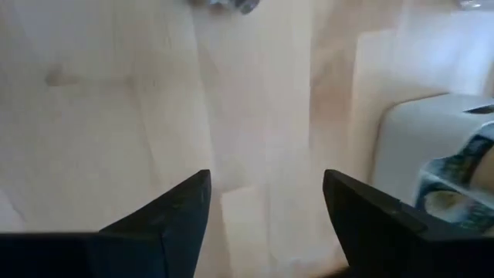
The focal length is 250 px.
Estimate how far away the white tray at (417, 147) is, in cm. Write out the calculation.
Actual size ≈ 7.1 cm
Opposite edges: (394, 106), (446, 155)
Apparent size = √((446 - 394)² + (155 - 106)²) = 71 px
Distance = focal length × actual size / apparent size = 250 × 7.1 / 71 = 25.0 cm
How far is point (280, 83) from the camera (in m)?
0.205
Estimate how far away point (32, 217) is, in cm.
17.6
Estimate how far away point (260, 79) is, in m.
0.197
